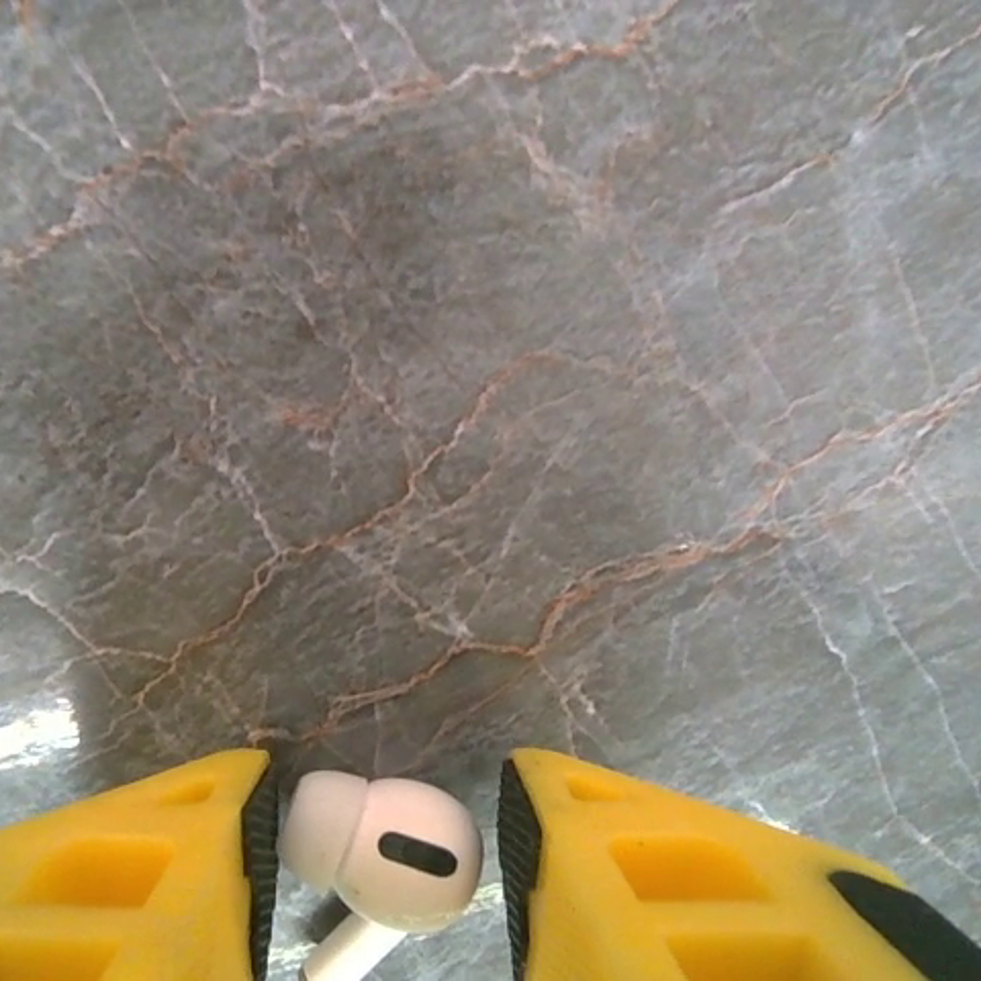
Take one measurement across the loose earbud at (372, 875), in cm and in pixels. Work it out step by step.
Physical size ≈ 2.0 cm
Edges: (297, 875), (479, 875)
Apparent size = 479 - 297 = 182 px
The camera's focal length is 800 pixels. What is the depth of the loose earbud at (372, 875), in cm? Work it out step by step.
Distance from the camera = focal length · physical size / apparent size = 800 · 2.0 / 182 = 8.8 cm
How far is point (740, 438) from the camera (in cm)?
8.7
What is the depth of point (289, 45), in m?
0.071
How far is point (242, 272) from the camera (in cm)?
7.6
